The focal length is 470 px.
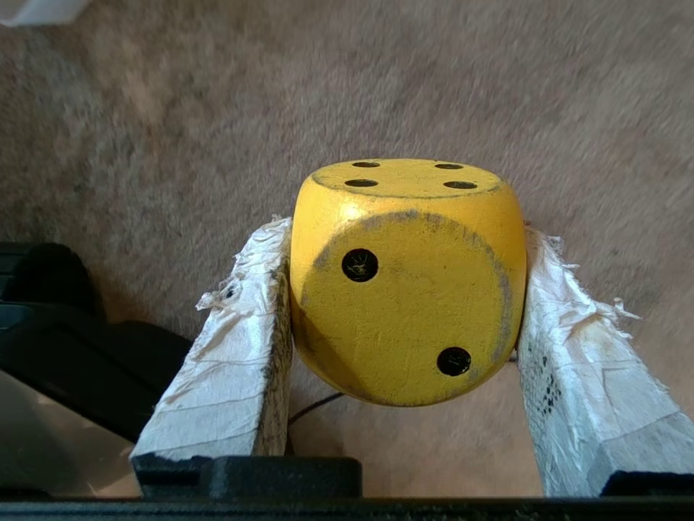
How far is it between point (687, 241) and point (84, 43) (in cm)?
64.0

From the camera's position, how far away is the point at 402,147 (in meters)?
0.46

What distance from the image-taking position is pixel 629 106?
44.0 cm

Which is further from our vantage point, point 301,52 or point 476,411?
point 476,411

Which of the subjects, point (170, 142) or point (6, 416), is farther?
point (170, 142)

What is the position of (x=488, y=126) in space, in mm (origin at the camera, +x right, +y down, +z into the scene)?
(138, -130, 451)

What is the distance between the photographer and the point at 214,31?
435 mm

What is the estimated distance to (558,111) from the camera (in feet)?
1.46

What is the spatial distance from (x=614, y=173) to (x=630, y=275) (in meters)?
0.12

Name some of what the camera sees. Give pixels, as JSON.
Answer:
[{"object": "box", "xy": [34, 8]}, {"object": "yellow die", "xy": [402, 311]}]

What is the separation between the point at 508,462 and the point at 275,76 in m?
0.54

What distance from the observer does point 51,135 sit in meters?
0.47

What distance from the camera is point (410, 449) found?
0.59 m

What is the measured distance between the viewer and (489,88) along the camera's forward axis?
441mm

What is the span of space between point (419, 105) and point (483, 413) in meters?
0.37

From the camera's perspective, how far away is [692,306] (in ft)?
1.67

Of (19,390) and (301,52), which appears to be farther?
(301,52)

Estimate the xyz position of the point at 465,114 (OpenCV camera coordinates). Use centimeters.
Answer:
(11.5, -14.1, 44.9)
